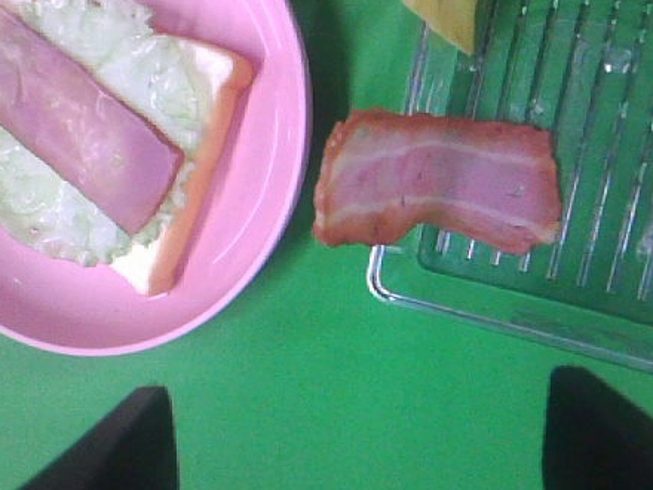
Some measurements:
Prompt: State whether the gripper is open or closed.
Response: The gripper is open.

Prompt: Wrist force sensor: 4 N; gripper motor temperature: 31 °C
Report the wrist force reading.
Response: 4 N.

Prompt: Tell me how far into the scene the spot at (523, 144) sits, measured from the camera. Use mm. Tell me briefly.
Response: Roughly 278 mm.

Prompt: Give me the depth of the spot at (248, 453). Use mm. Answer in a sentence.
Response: The depth is 332 mm.

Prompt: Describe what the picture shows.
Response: A pink plate holding a slice of bread topped with lettuce and a piece of meat sits on a green surface, next to a clear ridged tray with a bacon-like strip on its edge and part of a yellow item at the top, with two dark gripper fingers at the bottom.

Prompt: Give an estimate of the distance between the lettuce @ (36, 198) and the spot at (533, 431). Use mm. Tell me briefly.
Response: Roughly 228 mm in a straight line.

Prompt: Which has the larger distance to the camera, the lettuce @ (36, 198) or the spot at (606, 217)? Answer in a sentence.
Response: The more distant is the lettuce @ (36, 198).

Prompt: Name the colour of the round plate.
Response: Pink.

